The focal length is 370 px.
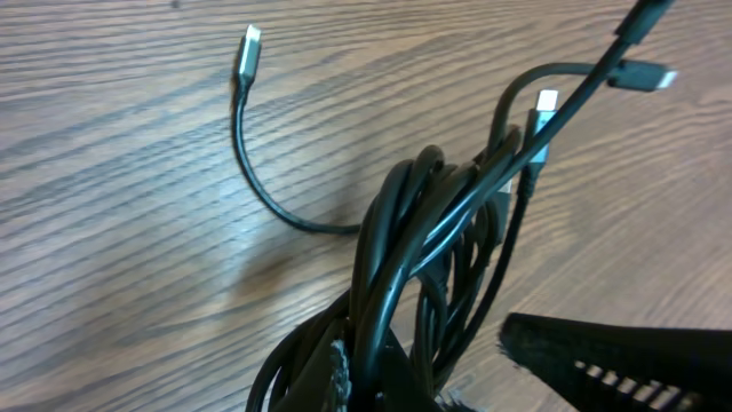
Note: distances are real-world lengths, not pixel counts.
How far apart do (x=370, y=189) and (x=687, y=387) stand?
171mm

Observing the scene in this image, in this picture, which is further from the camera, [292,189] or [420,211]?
[292,189]

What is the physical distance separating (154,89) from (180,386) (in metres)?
0.149

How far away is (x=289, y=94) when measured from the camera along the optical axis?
22.2cm

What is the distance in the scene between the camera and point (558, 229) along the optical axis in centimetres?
30.6

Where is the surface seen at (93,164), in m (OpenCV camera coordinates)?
(-0.131, -0.020, 0.176)

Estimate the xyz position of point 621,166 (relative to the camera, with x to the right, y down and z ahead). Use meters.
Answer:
(0.245, -0.039, 0.356)

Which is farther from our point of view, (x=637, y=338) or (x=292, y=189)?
(x=292, y=189)

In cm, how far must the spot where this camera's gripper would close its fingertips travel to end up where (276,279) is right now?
12.0

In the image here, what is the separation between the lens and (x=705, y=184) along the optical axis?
41.9cm

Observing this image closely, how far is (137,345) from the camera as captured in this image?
6.84 inches

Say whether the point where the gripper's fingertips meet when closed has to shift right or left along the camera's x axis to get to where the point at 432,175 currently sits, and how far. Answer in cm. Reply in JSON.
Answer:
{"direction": "right", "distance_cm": 1.8}

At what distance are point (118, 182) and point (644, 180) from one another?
0.443 meters

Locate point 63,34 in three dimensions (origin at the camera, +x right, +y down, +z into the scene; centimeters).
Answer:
(-14.6, -8.3, 17.7)

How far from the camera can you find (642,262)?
35.0cm

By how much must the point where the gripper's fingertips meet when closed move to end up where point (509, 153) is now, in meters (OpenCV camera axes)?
(0.041, -0.048, 0.008)

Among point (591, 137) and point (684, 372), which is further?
point (591, 137)

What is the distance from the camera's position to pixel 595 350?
0.375ft

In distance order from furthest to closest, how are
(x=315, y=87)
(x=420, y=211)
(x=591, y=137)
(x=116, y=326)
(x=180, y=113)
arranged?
(x=591, y=137) → (x=315, y=87) → (x=180, y=113) → (x=116, y=326) → (x=420, y=211)

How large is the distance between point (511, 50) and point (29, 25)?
315mm

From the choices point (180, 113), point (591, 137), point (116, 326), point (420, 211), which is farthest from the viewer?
point (591, 137)

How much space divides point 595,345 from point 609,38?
0.381m

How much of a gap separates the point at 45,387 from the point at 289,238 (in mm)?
123

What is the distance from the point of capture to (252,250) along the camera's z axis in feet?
0.661

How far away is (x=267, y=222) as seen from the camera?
20.7 centimetres

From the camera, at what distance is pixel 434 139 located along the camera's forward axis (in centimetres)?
26.3

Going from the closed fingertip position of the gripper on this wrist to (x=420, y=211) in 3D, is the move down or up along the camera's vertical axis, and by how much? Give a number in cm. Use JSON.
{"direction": "up", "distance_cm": 3.3}
